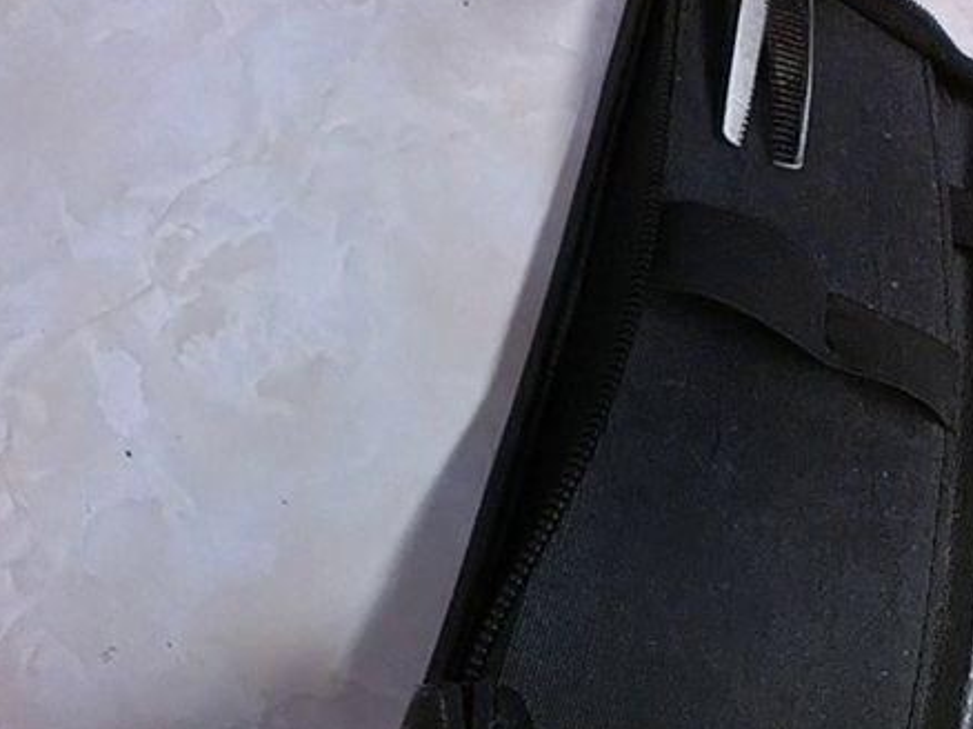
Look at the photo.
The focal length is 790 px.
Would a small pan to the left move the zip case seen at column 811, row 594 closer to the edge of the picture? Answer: yes
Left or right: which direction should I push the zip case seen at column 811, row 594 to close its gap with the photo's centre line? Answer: left
